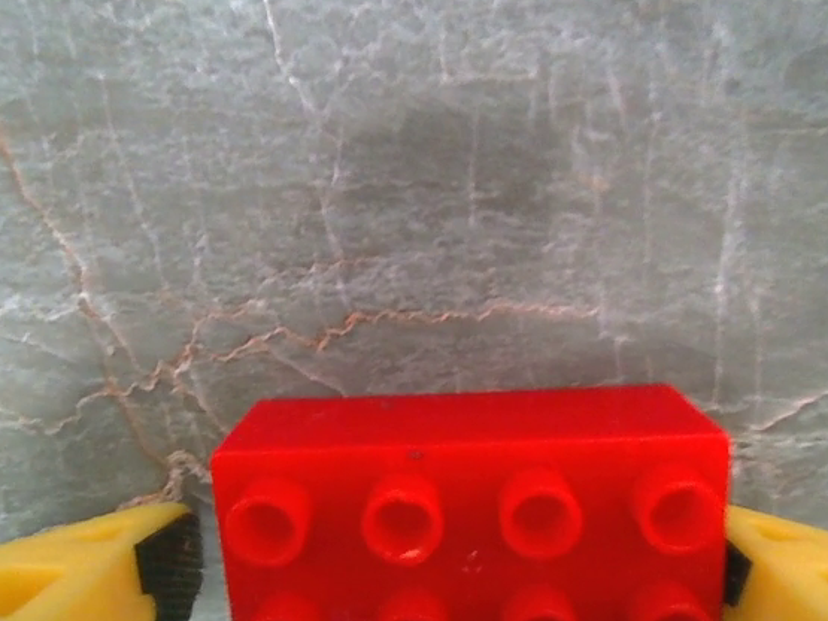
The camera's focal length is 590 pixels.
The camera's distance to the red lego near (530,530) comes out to 72 millimeters.
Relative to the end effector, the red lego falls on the right.
